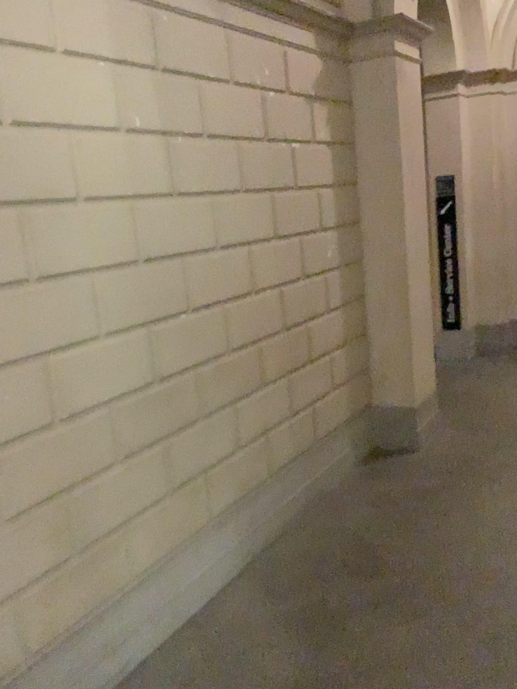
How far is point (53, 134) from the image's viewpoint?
2832 millimetres

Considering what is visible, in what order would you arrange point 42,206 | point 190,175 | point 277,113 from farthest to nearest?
point 277,113
point 190,175
point 42,206

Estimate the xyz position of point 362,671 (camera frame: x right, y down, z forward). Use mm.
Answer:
(438, 1369, 3067)

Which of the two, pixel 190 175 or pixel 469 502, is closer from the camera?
pixel 190 175

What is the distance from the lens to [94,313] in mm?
3041

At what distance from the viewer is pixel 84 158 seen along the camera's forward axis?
9.79 ft

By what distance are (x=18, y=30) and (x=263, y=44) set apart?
1.96 meters

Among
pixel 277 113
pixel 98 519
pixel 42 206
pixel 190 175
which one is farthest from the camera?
pixel 277 113

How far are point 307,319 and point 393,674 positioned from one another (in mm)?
2406

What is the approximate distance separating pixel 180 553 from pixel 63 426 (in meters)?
1.10

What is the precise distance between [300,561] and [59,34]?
2.88 m

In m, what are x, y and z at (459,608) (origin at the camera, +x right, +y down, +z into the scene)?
(0.94, 1.24, 3.45)

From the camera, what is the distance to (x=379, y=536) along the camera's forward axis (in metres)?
4.28

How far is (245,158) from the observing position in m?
4.14

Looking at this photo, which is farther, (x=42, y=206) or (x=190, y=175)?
(x=190, y=175)

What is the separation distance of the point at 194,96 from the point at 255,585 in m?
2.53

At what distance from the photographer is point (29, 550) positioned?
2.74m

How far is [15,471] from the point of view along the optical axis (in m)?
2.67

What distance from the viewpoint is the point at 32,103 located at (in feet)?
8.99

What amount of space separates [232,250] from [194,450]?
1101 mm

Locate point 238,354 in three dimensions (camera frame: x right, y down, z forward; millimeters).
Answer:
(-108, 55, 4097)

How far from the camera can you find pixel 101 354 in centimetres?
308
